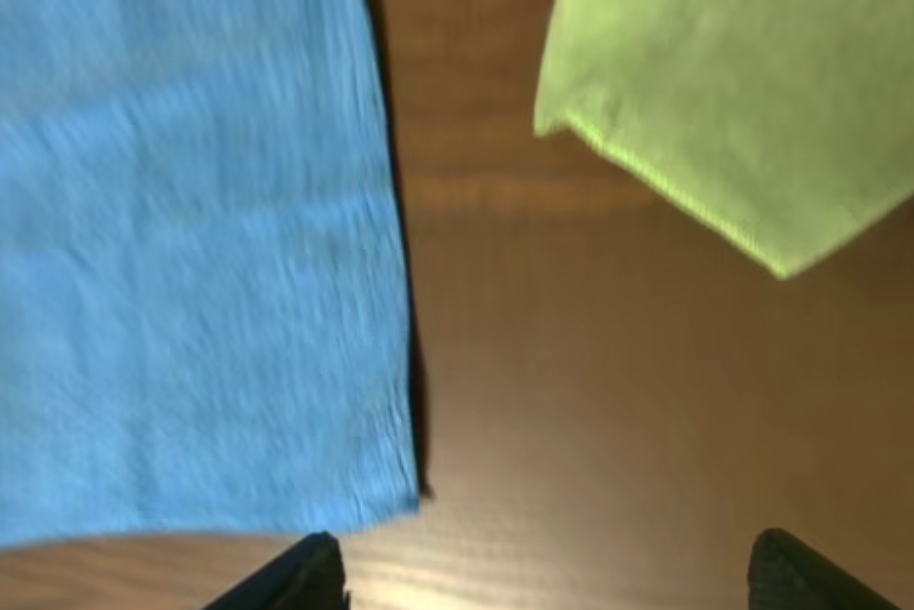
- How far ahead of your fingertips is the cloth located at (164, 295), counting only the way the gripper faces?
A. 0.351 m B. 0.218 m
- B
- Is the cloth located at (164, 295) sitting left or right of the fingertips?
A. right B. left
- B
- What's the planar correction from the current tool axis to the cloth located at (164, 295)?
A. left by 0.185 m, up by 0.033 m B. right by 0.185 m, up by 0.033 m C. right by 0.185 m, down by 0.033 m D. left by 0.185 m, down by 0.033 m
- D
